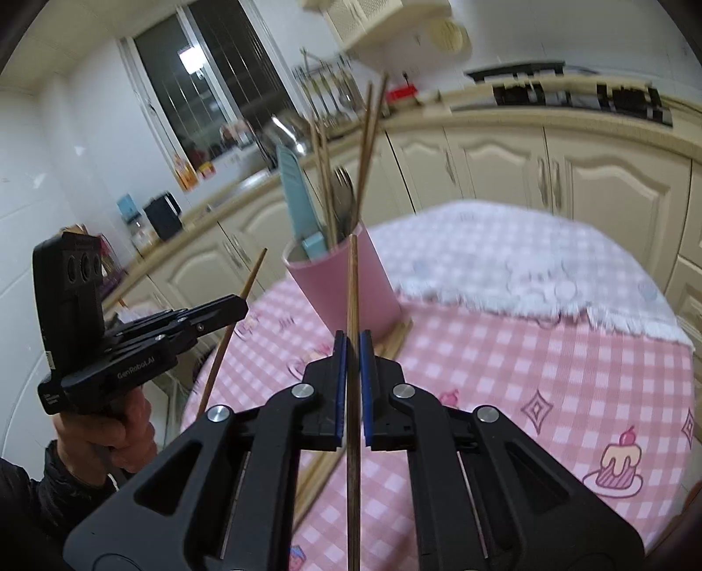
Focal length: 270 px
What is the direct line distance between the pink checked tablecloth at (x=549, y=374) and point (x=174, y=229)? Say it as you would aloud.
one thousand four hundred eighty-nine millimetres
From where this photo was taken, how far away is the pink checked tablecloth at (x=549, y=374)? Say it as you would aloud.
one hundred fifty-seven millimetres
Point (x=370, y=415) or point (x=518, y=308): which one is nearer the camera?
point (x=370, y=415)
